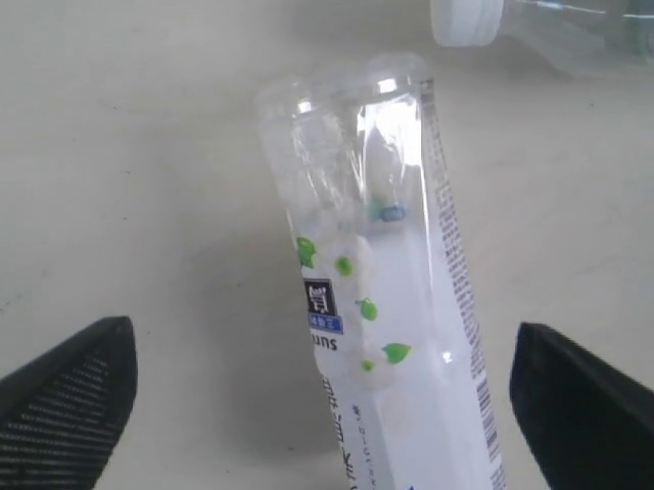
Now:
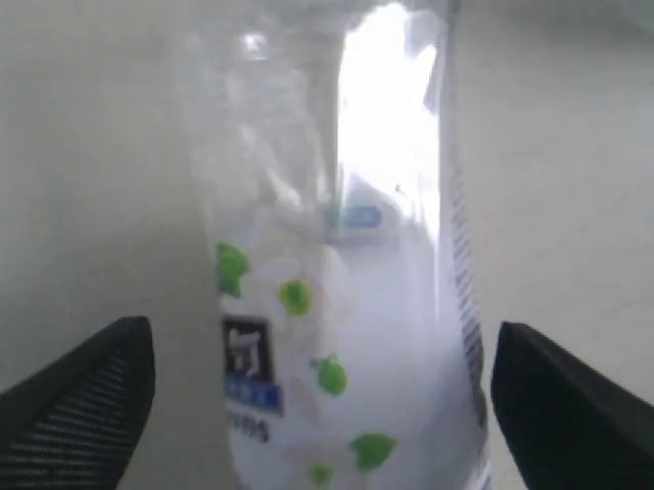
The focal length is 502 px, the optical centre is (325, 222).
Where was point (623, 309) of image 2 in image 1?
[586, 271]
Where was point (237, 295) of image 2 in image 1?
[311, 266]
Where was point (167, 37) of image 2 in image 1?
[253, 113]
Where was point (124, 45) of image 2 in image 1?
[226, 121]
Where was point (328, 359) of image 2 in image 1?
[365, 300]
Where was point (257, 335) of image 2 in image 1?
[324, 289]
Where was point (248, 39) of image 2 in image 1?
[305, 109]
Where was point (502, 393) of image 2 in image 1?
on the gripper
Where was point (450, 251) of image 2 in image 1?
[439, 235]
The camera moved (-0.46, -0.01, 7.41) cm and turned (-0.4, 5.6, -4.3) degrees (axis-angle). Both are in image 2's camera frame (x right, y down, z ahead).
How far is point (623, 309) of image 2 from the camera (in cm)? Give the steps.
Match in image 1: (586, 271)
Lens distortion: small
Corrected for the turn = (586, 271) rotated by (0.4, -5.6, 4.3) degrees = (522, 282)
Shift in x = 522 - 623 = -101 px
Pixels from centre = 522 - 325 = 197 px
Depth = (focal length × move right - pixels from centre × move ahead) / shift = (502 × (-0.46) - 197 × 7.41) / (-101) = (-230.92 - 1459.77) / (-101) = -1690.69 / (-101) = 16.7 cm
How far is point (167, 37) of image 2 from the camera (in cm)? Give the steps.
Match in image 1: (253, 113)
Lens distortion: small
Corrected for the turn = (253, 113) rotated by (0.4, -5.6, 4.3) degrees = (211, 100)
Shift in y = 100 - 37 = 63 px
Pixels from centre = 100 - 222 = -122 px
Depth = (focal length × move down - pixels from centre × move ahead) / shift = (502 × (-0.01) - (-122) × 7.41) / 63 = (-5.02 - (-904.02)) / 63 = 899 / 63 = 14.3 cm
